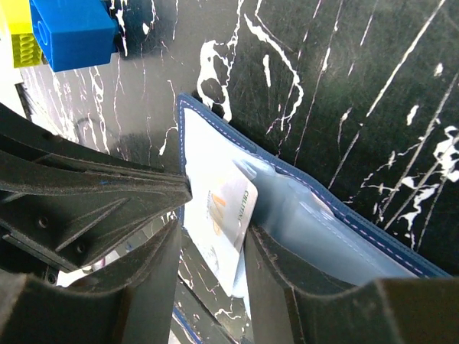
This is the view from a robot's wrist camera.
Based on the image, should the gripper go right or left to steer clear of the blue toy block near (75, 30)?
right
Gripper fingertips to the yellow block near (12, 13), straight line: at most 10 cm?
no
When the yellow block near (12, 13) is the comparison point, does the blue toy block near (75, 30) sit closer to the camera or farther from it?
closer
